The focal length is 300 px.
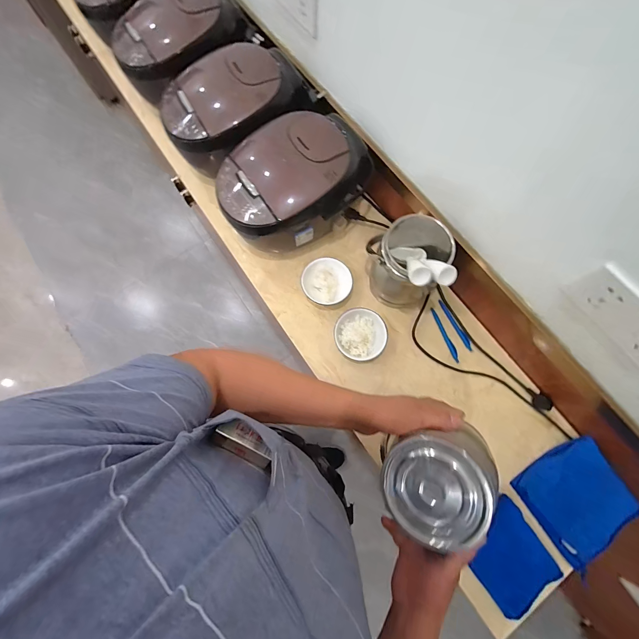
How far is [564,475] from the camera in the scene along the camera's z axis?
0.604 metres

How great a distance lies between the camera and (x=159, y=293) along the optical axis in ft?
5.062

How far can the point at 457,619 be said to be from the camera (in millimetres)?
1304

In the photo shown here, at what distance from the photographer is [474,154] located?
61.6 cm

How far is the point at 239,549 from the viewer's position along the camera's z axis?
0.665 ft

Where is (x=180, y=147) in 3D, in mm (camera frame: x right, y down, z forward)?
(-322, -399, 702)

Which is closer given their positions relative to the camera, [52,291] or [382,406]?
[382,406]

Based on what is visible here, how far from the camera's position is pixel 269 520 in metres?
0.238

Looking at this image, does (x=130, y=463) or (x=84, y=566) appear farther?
(x=130, y=463)

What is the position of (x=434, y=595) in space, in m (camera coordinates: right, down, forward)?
(0.146, 0.349, 0.382)

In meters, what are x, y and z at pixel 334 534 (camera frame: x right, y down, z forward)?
(0.016, 0.233, 0.327)

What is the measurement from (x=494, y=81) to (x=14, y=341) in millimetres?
2073

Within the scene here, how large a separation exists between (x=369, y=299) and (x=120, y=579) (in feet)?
2.111

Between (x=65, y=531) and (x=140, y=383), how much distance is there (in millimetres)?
122

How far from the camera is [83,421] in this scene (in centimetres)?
18.7

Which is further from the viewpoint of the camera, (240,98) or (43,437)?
(240,98)

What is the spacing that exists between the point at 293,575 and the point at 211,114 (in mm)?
824

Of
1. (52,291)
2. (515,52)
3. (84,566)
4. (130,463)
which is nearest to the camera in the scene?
(84,566)

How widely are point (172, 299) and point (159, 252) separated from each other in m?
0.258

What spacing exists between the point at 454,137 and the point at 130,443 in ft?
2.504

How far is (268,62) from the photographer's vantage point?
0.660 meters

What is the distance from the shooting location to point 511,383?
0.667 m

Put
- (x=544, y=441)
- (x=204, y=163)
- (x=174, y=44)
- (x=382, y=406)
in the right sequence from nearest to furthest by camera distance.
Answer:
(x=382, y=406) → (x=544, y=441) → (x=204, y=163) → (x=174, y=44)
